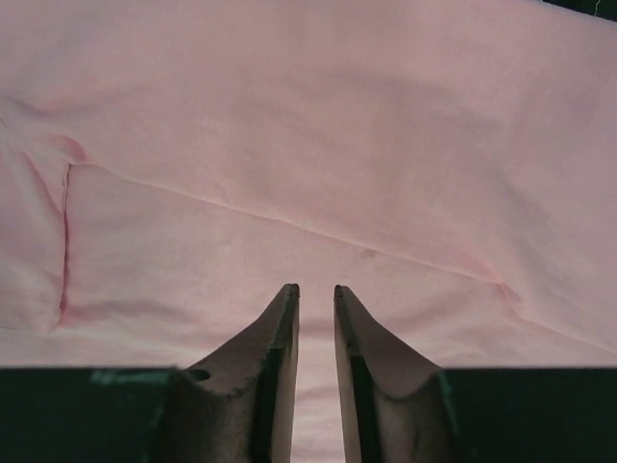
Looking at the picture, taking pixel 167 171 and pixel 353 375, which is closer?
pixel 353 375

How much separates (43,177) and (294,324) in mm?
193

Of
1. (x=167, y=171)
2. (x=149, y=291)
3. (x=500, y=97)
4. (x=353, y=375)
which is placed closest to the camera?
(x=353, y=375)

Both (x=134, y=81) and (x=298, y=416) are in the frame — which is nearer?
(x=134, y=81)

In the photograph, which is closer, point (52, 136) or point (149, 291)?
point (52, 136)

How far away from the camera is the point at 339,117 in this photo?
0.208 metres

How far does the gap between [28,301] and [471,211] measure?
0.852ft

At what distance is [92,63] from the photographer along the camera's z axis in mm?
212

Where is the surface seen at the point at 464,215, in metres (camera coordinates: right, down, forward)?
(0.079, -0.008, 0.215)

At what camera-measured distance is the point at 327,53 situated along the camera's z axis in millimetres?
199

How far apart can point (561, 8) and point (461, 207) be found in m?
0.096

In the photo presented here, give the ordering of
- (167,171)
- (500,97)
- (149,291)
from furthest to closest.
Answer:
(149,291), (167,171), (500,97)

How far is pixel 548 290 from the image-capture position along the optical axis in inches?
8.80

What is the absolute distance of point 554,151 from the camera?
200mm

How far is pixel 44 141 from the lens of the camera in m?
0.228

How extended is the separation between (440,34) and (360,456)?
185mm

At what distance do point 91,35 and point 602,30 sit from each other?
0.763 ft

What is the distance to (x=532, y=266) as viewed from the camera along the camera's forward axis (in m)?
0.220

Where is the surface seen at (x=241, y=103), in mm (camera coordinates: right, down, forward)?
(-32, -62, 210)

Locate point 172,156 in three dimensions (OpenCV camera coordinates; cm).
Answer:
(-7.0, -3.8, 22.3)

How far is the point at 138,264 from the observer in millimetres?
245

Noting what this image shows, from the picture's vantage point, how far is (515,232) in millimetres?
214

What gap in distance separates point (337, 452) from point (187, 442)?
10.43 inches
